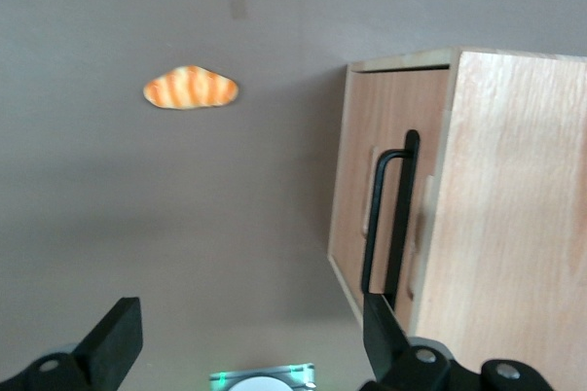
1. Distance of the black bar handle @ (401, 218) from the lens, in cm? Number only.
38
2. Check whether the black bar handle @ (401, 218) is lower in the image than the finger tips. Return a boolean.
False
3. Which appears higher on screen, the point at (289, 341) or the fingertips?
The fingertips
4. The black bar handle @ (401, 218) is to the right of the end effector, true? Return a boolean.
True
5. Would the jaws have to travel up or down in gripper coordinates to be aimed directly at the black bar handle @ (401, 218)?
down
